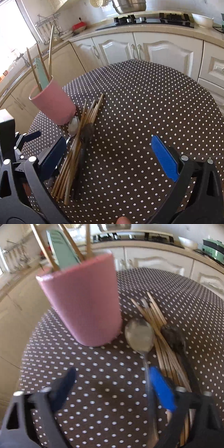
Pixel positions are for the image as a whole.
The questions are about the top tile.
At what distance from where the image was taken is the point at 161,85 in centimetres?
24.5

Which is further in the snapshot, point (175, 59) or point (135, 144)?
point (175, 59)

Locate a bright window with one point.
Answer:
(4, 38)

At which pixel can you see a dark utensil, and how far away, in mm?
(87,131), 215 mm

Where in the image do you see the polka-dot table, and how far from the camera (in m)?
(142, 103), 0.230 m

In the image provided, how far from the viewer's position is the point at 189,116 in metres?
0.17

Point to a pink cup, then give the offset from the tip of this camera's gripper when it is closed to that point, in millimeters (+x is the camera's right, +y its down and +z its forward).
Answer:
(53, 103), offset (-128, -46, 80)

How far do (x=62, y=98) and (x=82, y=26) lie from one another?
1.64 m

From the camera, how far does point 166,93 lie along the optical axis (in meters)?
0.23

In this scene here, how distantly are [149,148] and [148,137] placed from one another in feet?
0.07

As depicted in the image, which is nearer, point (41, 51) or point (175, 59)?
point (175, 59)

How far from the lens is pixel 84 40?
2.618ft

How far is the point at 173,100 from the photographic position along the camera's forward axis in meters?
0.21

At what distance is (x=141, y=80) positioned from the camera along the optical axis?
10.94 inches

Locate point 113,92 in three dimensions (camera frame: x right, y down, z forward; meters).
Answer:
(0.004, -0.053, 0.278)

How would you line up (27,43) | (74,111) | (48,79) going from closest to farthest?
(48,79) → (74,111) → (27,43)

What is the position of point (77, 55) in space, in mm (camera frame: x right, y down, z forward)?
(-409, -668, 1094)

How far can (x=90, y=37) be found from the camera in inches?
28.58

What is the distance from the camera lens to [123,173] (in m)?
0.15

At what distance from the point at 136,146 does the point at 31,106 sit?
1.19 metres

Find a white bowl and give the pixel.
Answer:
(203, 20)

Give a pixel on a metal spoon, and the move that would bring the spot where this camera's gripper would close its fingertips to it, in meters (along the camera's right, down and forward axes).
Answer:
(73,126), offset (-0.085, 0.004, 0.103)

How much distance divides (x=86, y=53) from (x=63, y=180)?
1.09m
